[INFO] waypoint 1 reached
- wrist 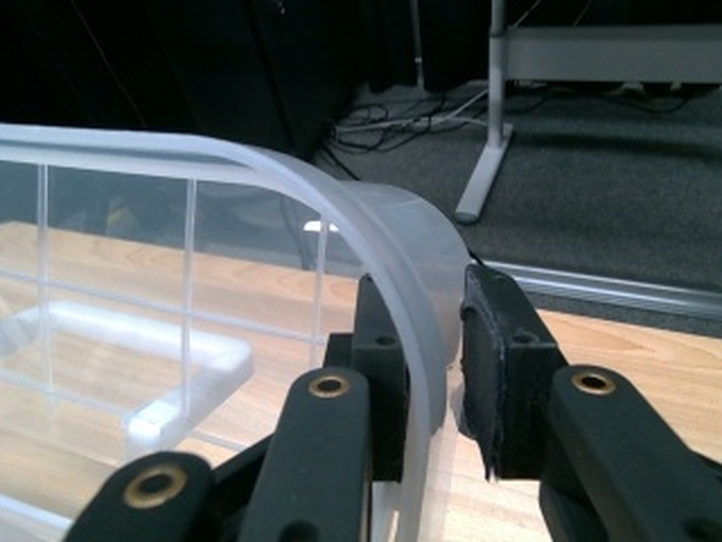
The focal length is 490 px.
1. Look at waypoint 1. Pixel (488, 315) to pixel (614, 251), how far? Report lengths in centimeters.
131.4cm
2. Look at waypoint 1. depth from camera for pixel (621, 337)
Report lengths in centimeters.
32.0cm
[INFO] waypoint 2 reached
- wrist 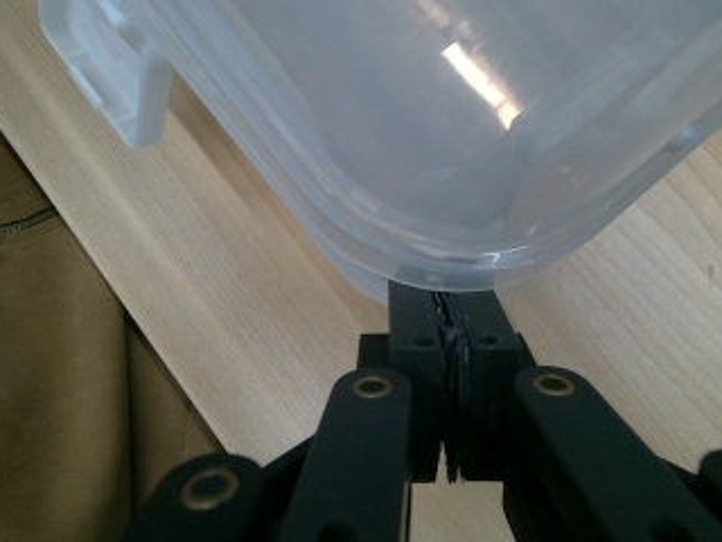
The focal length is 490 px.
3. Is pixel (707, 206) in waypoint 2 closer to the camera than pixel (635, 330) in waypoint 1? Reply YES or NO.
YES
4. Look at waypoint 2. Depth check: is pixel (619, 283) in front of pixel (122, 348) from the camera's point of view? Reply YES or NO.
YES
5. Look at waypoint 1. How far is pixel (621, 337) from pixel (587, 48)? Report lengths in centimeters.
126.6cm
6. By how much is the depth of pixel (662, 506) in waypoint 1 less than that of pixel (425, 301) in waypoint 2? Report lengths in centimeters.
5.2cm
